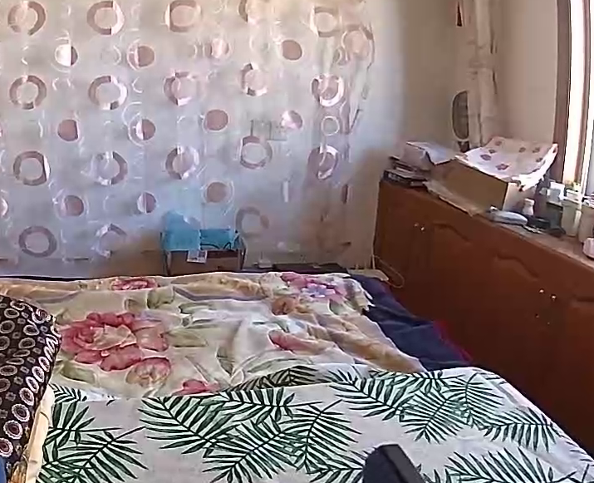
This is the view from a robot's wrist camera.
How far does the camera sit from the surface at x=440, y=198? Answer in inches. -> 78 inches
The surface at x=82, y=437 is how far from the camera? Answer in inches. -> 15 inches
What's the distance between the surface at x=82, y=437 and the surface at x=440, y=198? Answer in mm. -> 1809 millimeters
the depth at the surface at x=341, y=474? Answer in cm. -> 39 centimeters
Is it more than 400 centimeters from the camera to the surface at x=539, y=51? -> no
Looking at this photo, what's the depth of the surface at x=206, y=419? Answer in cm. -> 44 centimeters
